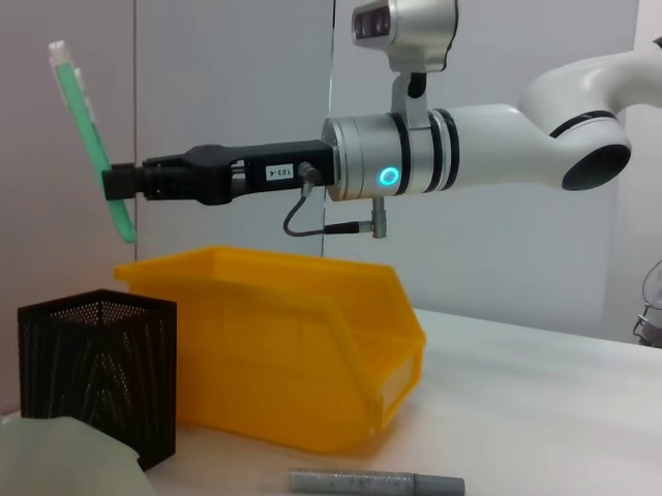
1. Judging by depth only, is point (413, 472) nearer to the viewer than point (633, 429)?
yes
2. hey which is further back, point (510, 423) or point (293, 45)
point (293, 45)
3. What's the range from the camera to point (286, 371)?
450 millimetres
